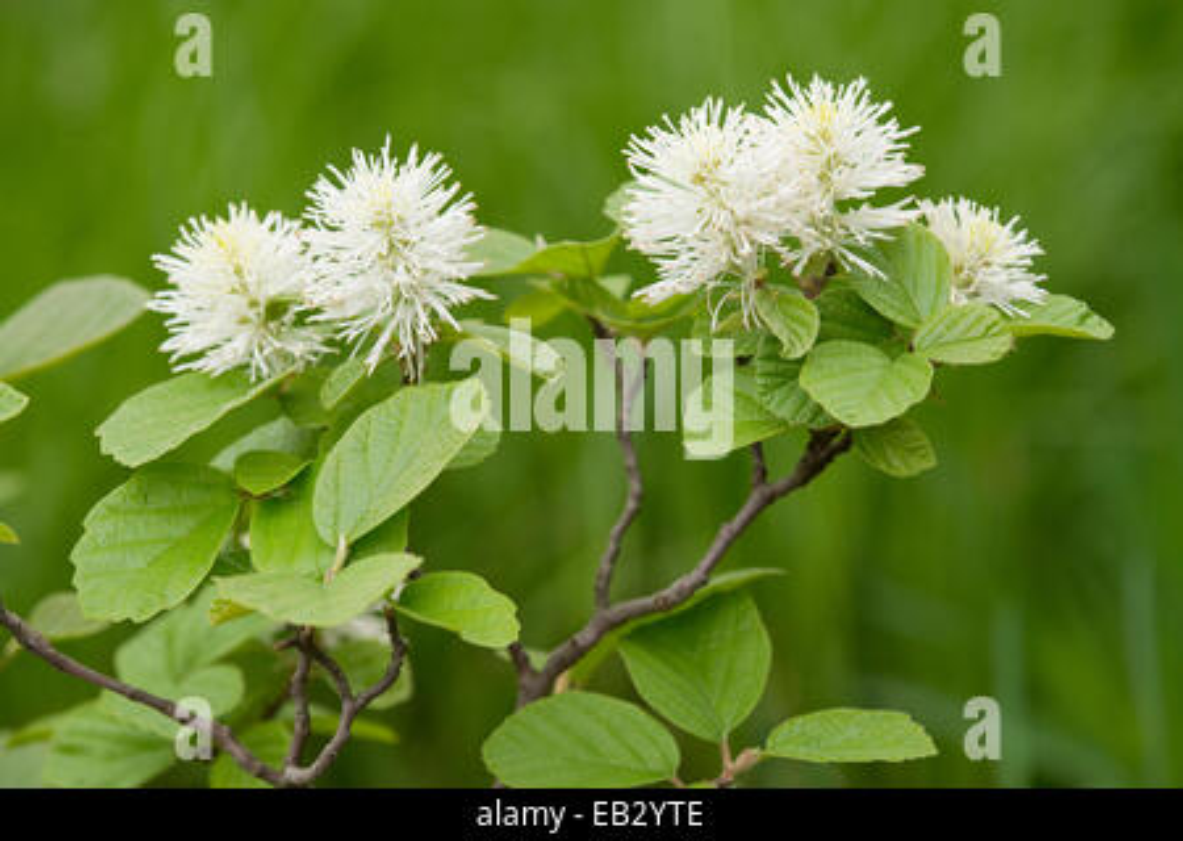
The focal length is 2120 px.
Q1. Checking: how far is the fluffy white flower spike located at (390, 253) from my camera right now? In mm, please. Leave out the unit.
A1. 359

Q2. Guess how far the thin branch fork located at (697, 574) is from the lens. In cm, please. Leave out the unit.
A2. 38.1

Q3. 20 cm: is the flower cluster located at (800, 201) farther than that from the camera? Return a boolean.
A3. true

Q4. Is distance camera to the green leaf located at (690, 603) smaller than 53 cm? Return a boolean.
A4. true

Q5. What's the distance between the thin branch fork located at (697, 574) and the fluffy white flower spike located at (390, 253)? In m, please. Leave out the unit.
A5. 0.080

